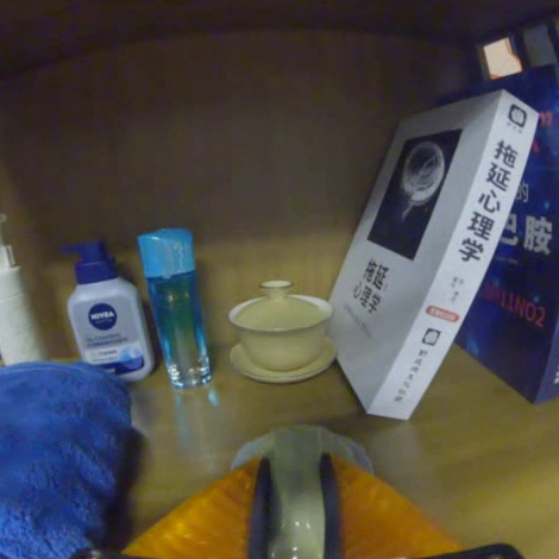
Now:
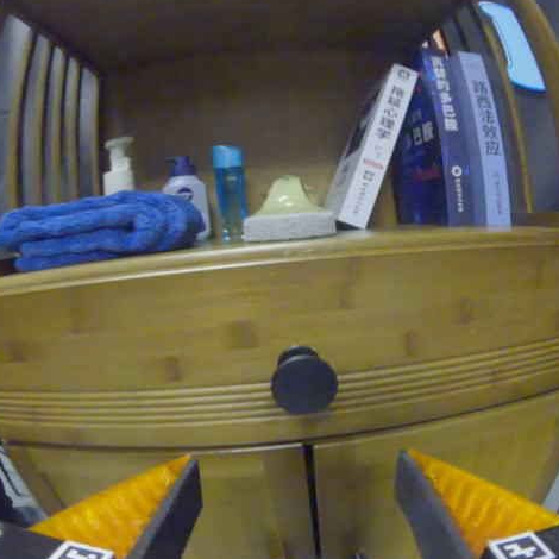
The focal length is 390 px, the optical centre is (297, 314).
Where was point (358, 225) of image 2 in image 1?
[398, 416]
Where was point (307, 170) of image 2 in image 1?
[297, 248]
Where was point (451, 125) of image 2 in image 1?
out of view
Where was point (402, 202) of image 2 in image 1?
hidden
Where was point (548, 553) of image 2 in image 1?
on the gripper
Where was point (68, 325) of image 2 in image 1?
out of view
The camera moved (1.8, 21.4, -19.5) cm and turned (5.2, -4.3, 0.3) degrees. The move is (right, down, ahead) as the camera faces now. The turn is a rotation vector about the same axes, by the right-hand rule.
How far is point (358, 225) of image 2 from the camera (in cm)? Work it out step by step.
Match in image 1: (398, 416)
Lens distortion: too large to triangulate
Estimated depth ≈ 42.6 cm
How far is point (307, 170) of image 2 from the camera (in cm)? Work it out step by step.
Match in image 1: (297, 248)
Lens distortion: too large to triangulate
Estimated depth ≈ 56.9 cm
